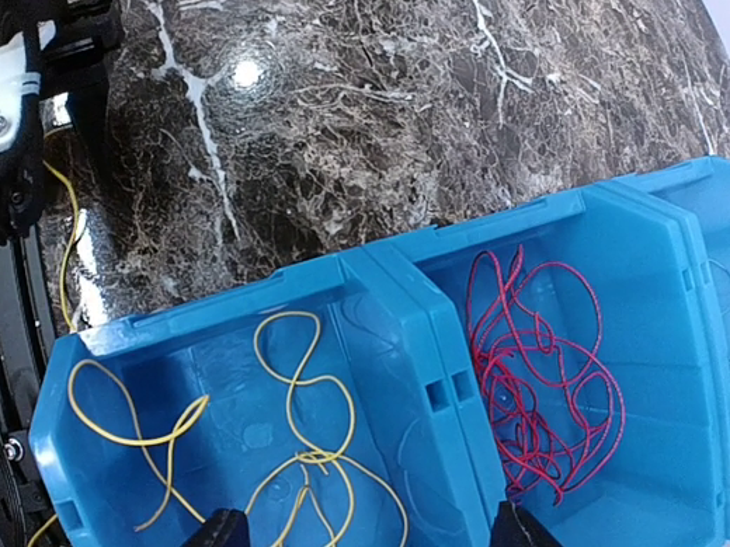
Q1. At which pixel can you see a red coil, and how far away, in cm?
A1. (x=536, y=373), 30 cm

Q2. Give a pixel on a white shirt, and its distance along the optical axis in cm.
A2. I don't see any white shirt in this image.

